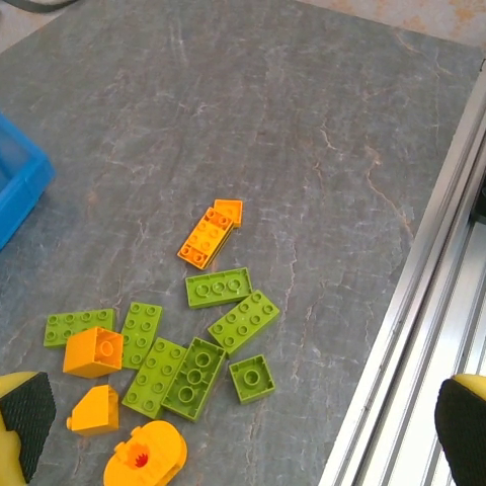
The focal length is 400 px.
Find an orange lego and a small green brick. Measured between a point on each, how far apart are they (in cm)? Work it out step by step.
Orange lego: at (93, 351), depth ≈ 33.0 cm
Small green brick: at (147, 392), depth ≈ 33.7 cm
Offset in the image plane ≈ 5.6 cm
Depth offset = 33.7 - 33.0 = 0.7 cm
Distance = √(offset in the image plane² + depth offset²) = √(5.6² + 0.7²) = 5.6 cm
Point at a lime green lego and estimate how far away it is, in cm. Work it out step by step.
Pixel: (187, 394)
Edges: (178, 413), (212, 344)
Apparent size = √((212 - 178)² + (413 - 344)²) = 77 px
Real size ≈ 6.4 cm
Depth = focal length × real size / apparent size = 400 × 6.4 / 77 = 33.2 cm
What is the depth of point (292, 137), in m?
0.54
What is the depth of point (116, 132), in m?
0.54
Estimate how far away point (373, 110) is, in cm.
56.5
